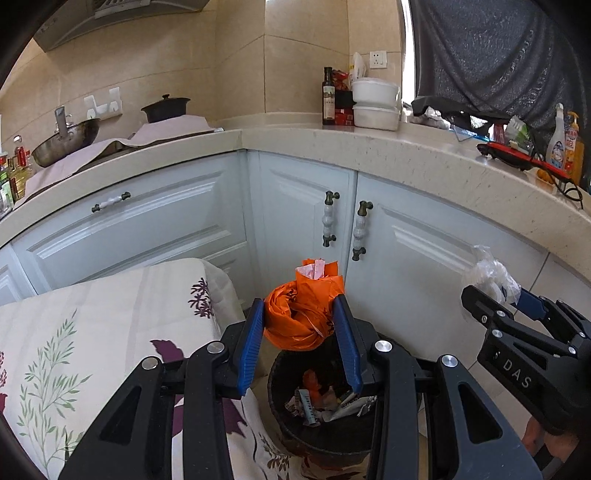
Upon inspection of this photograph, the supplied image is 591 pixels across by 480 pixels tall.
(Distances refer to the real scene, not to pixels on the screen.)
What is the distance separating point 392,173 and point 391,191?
0.048 meters

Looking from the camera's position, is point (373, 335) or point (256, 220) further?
point (256, 220)

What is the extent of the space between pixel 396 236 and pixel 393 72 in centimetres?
77.1

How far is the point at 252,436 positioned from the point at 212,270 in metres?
0.307

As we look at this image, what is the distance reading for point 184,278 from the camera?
0.300 meters

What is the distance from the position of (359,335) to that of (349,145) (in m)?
0.317

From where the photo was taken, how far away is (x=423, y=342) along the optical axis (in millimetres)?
368

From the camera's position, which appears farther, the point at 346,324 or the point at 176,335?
the point at 176,335

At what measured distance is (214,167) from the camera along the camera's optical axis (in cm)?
58.6

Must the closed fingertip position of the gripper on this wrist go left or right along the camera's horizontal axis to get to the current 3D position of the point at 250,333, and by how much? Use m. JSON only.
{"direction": "left", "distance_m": 0.020}

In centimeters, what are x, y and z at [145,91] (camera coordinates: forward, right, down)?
(67.4, -71.0, -72.5)

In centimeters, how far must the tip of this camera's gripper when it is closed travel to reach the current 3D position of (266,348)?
77.3

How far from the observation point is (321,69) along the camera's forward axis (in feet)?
2.293

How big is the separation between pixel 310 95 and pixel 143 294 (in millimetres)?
849

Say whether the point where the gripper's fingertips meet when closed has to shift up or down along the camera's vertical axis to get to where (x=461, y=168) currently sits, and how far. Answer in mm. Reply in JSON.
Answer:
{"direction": "up", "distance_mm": 128}

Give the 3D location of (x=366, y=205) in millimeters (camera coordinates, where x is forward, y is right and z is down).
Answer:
(359, 112, -70)

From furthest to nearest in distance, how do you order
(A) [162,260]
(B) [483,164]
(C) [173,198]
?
(A) [162,260], (C) [173,198], (B) [483,164]

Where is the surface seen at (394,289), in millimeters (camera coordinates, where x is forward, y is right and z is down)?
(392, 179, 77)

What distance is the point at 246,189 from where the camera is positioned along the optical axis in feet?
2.263

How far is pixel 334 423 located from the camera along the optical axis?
0.352 meters

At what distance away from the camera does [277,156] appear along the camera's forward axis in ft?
1.713

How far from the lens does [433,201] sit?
27.6 centimetres

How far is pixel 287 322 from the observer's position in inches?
4.32

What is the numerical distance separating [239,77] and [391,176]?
800mm

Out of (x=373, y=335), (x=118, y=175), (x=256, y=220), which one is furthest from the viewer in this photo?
(x=256, y=220)

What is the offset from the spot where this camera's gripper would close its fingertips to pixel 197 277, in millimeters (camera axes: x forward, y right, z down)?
(172, -146, 8)

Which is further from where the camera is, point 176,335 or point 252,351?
point 176,335
